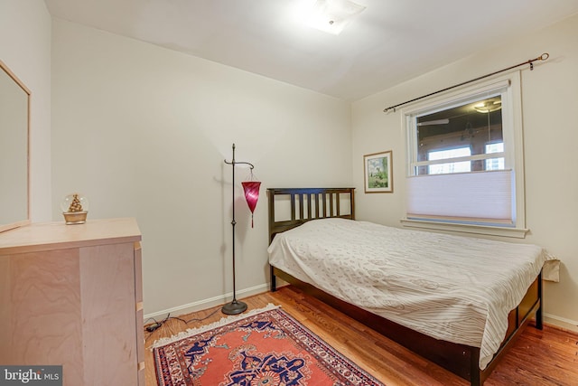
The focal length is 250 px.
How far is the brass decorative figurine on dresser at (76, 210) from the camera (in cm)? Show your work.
Endpoints: (75, 192), (75, 224)
Physical span ≈ 17.9 cm
Span in pixels = 224 - 192 = 32 px
Depth = focal length * physical span / span in pixels = 250 * 17.9 / 32 = 139.8 cm
